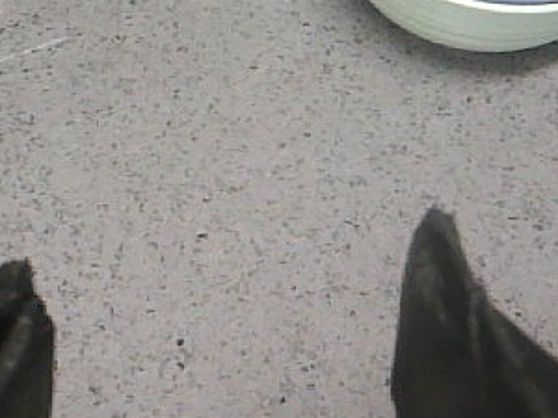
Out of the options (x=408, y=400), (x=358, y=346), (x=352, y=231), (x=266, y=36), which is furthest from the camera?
(x=266, y=36)

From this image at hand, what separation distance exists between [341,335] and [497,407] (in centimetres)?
23.1

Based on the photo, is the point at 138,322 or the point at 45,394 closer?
the point at 45,394

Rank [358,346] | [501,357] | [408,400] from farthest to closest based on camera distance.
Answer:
[358,346] → [408,400] → [501,357]

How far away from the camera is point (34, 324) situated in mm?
106

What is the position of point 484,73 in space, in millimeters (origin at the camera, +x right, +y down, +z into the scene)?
(86, -57, 381)

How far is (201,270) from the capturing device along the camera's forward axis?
331 millimetres

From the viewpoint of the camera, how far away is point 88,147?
35.4 centimetres

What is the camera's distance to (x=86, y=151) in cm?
35.3

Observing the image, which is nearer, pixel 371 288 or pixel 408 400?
pixel 408 400

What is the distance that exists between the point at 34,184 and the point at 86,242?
1.30 inches

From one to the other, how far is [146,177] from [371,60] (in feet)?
0.36

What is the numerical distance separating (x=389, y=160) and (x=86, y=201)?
0.12 meters

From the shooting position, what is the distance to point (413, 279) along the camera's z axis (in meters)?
0.12

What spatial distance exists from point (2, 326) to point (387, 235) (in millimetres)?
253

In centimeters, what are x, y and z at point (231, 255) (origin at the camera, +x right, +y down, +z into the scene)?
(-1.7, 1.7, 33.5)

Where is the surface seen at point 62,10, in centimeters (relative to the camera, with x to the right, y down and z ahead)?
(-9.4, -8.6, 38.8)

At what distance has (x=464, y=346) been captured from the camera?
0.10 meters

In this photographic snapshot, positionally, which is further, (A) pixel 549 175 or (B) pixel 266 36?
(B) pixel 266 36

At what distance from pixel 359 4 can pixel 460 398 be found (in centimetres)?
31.8

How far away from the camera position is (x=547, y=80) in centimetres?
38.1

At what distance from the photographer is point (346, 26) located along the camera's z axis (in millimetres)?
391

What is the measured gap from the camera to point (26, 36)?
38.0 cm
